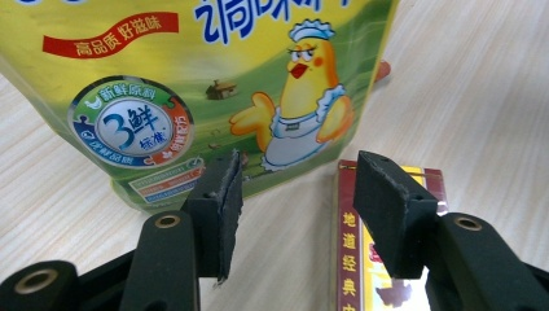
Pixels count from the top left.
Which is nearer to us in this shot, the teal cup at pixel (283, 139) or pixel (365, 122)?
This image doesn't seem to have a teal cup in it.
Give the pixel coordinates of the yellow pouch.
(214, 83)
